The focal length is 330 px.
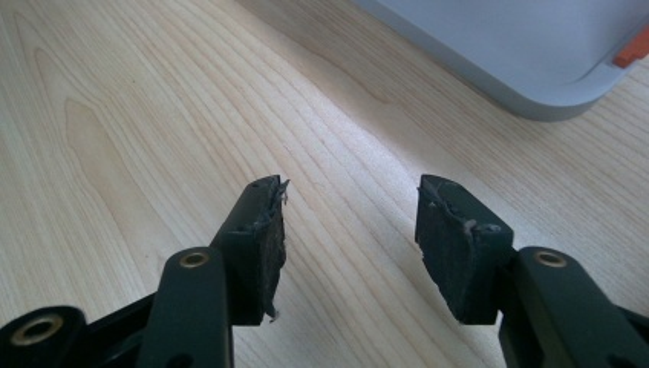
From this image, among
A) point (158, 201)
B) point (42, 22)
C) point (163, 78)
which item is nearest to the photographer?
point (158, 201)

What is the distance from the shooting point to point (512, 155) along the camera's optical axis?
134 millimetres

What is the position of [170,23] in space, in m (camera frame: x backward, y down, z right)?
(-0.205, -0.099, -0.095)

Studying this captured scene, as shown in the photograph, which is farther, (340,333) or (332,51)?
(332,51)

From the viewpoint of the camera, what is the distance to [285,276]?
0.464 ft

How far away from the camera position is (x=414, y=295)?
128 millimetres

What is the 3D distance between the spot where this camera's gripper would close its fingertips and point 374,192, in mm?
33

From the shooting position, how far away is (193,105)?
18.1cm

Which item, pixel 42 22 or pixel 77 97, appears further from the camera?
pixel 42 22

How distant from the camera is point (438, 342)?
12.1 cm

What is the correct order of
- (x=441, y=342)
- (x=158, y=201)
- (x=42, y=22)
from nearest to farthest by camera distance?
1. (x=441, y=342)
2. (x=158, y=201)
3. (x=42, y=22)

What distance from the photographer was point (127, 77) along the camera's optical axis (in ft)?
0.66

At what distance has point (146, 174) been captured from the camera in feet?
0.57

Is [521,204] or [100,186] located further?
[100,186]

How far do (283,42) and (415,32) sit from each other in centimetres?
6.9

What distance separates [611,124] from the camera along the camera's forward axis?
0.423 ft

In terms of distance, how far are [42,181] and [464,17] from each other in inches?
9.53

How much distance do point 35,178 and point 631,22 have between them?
30.1 cm

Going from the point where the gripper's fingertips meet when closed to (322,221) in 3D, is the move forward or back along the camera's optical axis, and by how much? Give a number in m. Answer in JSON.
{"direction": "forward", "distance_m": 0.032}

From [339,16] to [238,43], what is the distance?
58 millimetres

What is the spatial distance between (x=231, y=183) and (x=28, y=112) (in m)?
0.16

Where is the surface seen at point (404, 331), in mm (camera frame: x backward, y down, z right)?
(-125, 56, 30)

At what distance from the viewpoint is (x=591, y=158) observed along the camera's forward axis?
0.417 ft

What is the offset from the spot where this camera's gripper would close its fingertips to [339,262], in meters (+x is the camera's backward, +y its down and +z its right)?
(-0.026, 0.026, -0.003)

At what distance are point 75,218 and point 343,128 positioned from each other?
0.496ft

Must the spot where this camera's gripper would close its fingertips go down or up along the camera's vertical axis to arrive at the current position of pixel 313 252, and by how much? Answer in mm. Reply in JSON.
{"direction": "down", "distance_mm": 23}

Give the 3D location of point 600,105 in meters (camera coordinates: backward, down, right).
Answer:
(-0.132, -0.031, 0.111)
